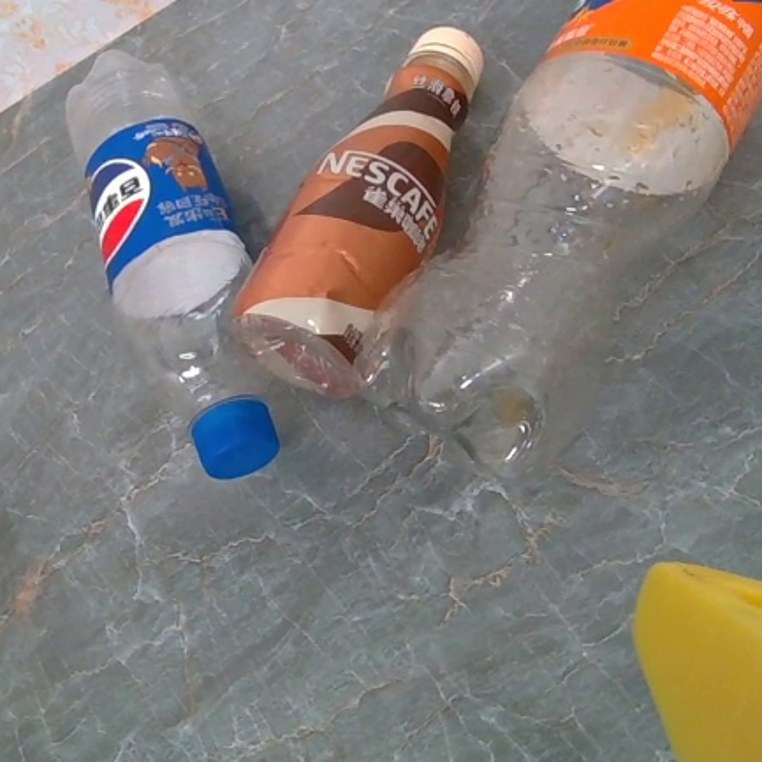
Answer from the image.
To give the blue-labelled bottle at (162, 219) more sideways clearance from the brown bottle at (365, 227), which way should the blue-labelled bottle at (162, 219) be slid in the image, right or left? left
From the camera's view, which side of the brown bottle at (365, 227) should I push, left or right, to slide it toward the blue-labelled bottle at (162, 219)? right
